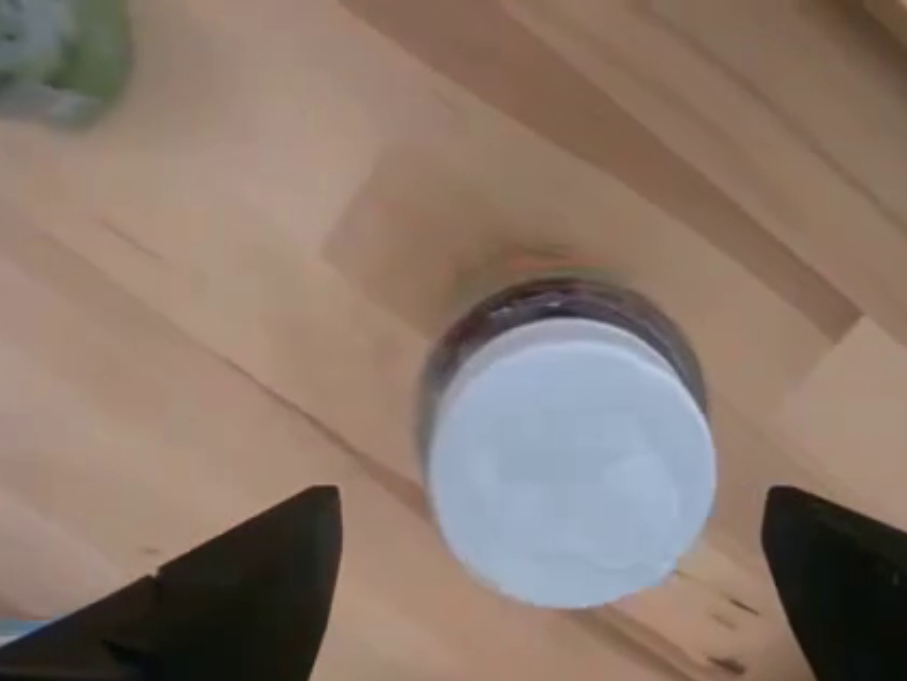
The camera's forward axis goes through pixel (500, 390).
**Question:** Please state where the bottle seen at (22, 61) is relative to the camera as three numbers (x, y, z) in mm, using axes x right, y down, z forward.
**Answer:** (-116, -81, 170)

